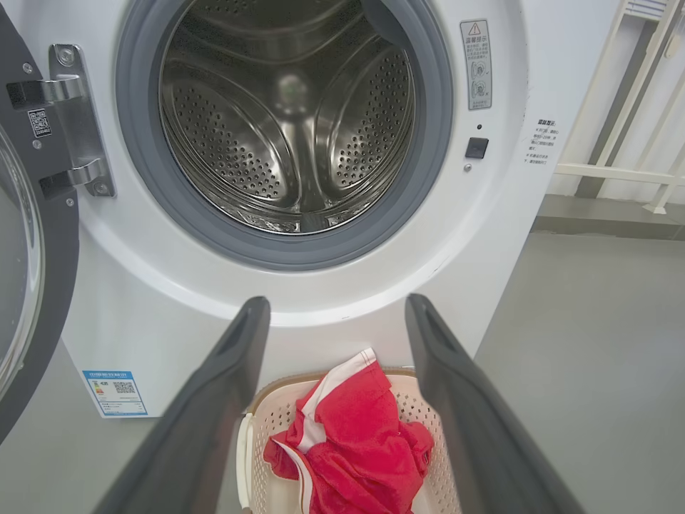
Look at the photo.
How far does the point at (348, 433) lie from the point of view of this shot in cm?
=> 46.6
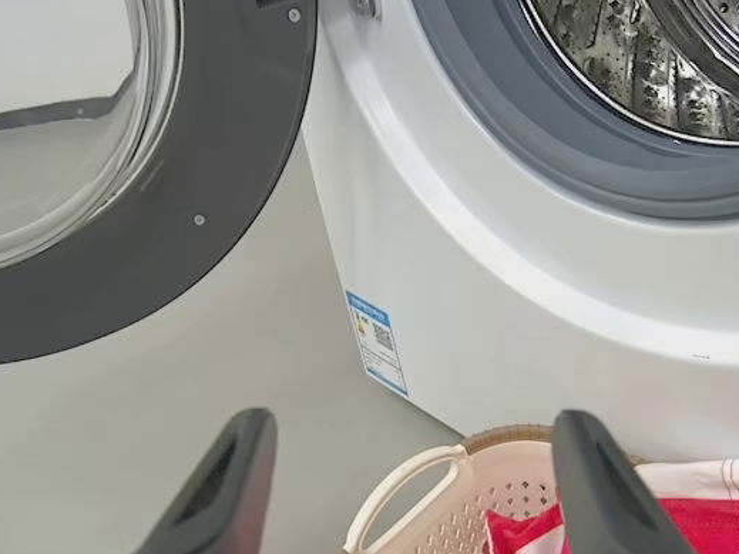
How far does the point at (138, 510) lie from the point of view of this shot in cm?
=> 70.3
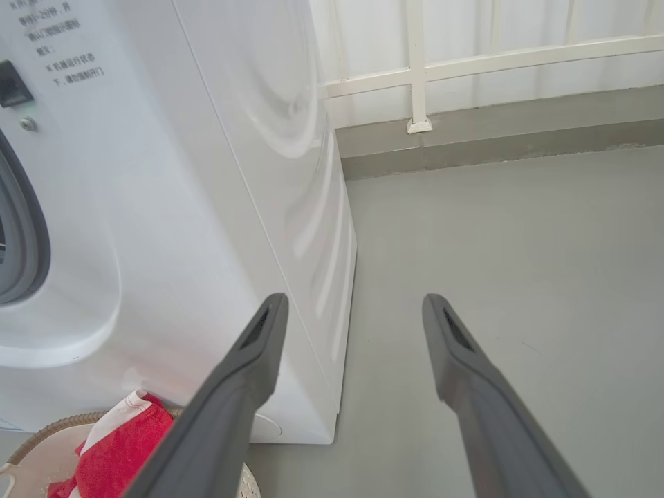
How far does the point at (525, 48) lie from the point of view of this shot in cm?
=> 92.3
